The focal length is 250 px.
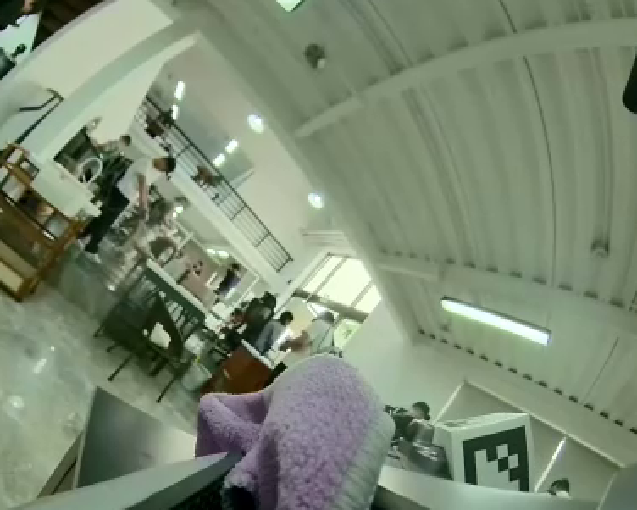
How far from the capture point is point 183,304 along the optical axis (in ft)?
6.509

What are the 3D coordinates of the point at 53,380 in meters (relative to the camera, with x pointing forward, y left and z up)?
(0.769, 1.346, -0.561)

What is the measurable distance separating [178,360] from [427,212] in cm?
261.2

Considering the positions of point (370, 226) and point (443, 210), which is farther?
point (370, 226)

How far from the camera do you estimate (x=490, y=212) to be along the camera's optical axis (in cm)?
210.6

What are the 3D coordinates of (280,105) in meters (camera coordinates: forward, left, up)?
(2.585, 0.334, 1.545)

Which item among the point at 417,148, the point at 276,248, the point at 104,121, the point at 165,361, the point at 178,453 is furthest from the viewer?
the point at 276,248

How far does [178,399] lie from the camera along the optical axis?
5.756ft

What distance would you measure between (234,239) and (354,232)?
2.683 m

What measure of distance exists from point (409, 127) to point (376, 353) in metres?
3.795

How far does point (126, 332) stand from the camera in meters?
1.840

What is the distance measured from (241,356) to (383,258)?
7.340 feet

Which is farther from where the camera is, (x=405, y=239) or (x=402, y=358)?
(x=402, y=358)

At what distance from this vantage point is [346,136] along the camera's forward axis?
260.4cm

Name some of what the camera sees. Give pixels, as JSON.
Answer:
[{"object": "folded purple cloth", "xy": [309, 449]}]

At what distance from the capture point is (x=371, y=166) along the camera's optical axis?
8.857 ft

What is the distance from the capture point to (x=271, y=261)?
531.1 centimetres

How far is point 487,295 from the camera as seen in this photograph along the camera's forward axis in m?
2.737
